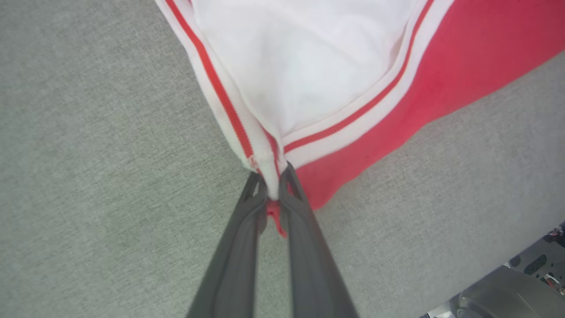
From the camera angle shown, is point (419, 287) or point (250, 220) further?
point (419, 287)

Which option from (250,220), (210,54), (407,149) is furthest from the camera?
(407,149)

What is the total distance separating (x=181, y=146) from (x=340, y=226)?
10.7 cm

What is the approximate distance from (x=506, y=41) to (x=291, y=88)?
0.145 metres

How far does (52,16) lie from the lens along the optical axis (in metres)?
0.116

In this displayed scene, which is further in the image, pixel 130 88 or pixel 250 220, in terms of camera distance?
pixel 130 88

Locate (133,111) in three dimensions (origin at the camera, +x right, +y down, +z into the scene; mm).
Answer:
(-84, -23, 119)

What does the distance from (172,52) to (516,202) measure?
0.846 feet

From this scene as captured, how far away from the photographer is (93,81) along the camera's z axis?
0.117m

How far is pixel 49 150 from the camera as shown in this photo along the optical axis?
0.117 m

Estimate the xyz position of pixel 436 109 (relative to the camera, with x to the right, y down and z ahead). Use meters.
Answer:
(0.095, -0.026, 0.130)

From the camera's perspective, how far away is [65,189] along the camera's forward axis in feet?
0.389

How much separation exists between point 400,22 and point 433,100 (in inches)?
1.94

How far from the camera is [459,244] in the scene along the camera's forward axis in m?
0.151

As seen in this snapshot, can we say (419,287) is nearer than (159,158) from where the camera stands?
No

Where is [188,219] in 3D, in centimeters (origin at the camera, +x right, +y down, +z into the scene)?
(-5.5, 3.9, 12.4)

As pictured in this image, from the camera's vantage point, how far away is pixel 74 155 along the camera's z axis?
0.387ft

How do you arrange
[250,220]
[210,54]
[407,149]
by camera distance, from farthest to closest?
1. [407,149]
2. [210,54]
3. [250,220]

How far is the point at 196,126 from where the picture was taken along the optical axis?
0.396 feet

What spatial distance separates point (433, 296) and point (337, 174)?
12.8 cm

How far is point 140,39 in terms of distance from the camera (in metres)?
0.118

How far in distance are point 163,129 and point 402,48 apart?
0.467 ft

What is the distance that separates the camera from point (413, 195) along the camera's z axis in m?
0.138
